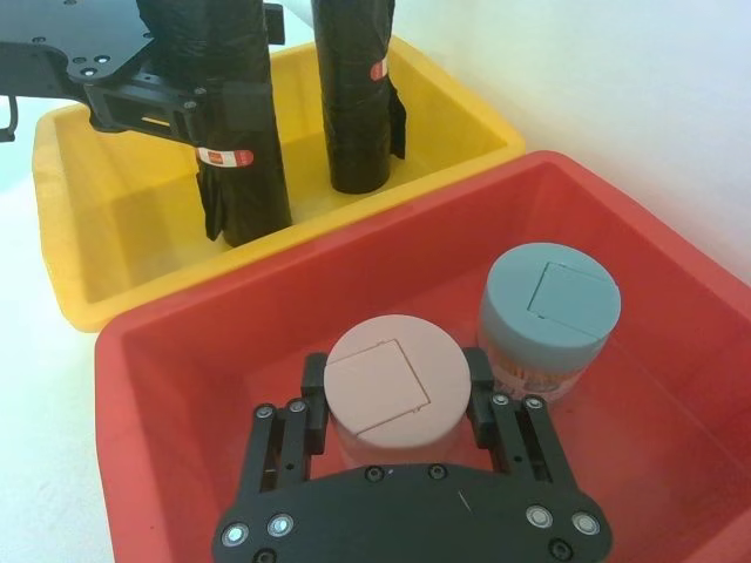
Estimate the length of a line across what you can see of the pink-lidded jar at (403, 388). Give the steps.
Physical size ≈ 4.8 cm
Edges: (327, 393), (470, 385)
Size in the image = sqrt((470 - 327)^2 + (393 - 385)^2) = 143 px
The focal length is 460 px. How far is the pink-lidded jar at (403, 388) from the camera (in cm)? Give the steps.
Depth = focal length * physical size / size in the image = 460 * 4.8 / 143 = 15.4 cm
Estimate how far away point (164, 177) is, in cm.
33.0
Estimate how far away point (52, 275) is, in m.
0.20
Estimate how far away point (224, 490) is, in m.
0.20
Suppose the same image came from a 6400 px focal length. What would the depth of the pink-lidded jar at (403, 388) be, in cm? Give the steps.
Depth = focal length * physical size / size in the image = 6400 * 4.8 / 143 = 214.8 cm
